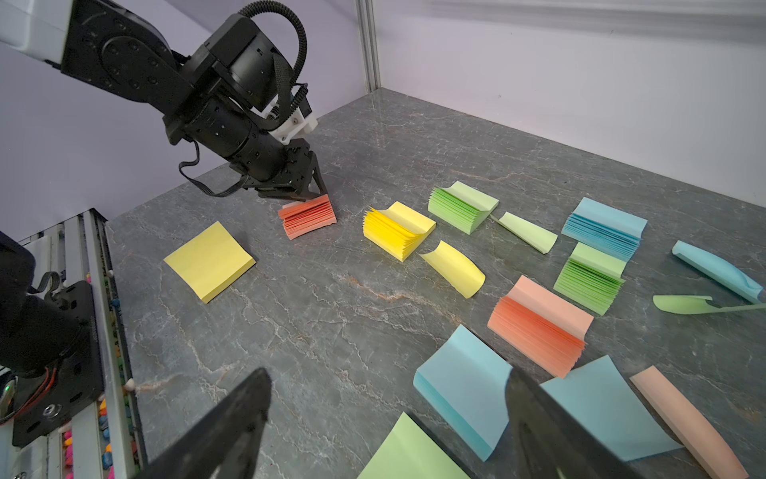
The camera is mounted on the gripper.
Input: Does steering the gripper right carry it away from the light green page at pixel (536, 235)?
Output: no
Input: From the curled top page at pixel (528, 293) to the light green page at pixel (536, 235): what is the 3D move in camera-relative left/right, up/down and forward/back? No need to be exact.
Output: right by 4 centimeters, up by 6 centimeters and forward by 6 centimeters
